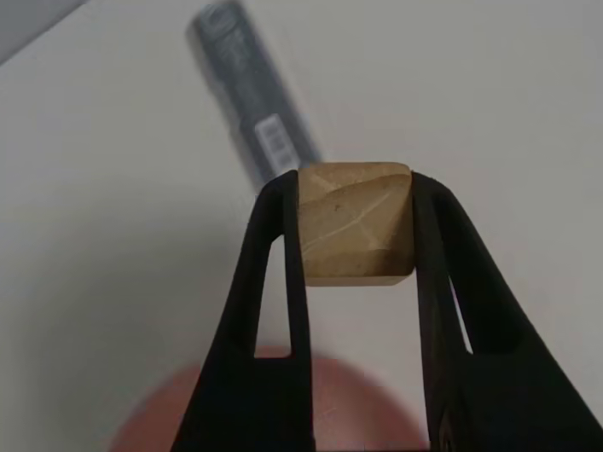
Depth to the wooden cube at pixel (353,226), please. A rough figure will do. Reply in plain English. The estimated depth of the wooden cube at pixel (353,226) from the camera is 4 in.
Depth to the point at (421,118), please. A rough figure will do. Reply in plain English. The estimated depth of the point at (421,118) from the camera is 12 in.
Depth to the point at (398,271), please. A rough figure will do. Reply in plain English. The estimated depth of the point at (398,271) from the camera is 4 in.
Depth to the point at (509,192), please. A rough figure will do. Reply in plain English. The estimated depth of the point at (509,192) from the camera is 11 in.
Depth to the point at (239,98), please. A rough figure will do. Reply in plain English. The estimated depth of the point at (239,98) from the camera is 13 in.
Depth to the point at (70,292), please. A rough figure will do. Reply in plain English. The estimated depth of the point at (70,292) from the camera is 13 in.
